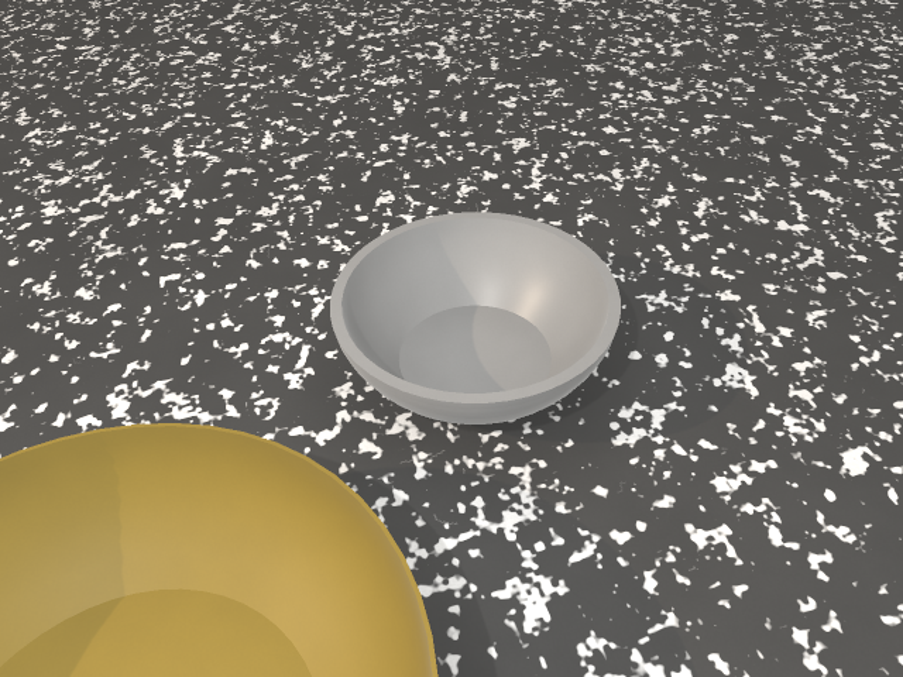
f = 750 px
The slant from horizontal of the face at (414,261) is 63°.
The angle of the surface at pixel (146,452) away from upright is 12°.
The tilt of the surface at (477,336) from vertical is 90°.
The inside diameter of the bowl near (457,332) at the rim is 0.10 m.
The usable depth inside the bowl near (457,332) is 0.03 m.
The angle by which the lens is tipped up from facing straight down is 46°.
